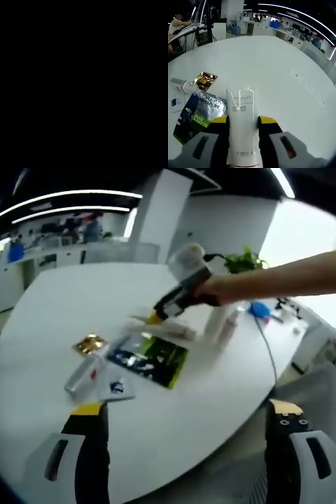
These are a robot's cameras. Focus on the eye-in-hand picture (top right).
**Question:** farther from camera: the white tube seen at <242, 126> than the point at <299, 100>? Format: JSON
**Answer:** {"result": false}

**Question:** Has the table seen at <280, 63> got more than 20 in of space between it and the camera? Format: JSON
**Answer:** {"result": false}

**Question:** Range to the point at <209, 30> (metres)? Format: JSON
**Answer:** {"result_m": 0.402}

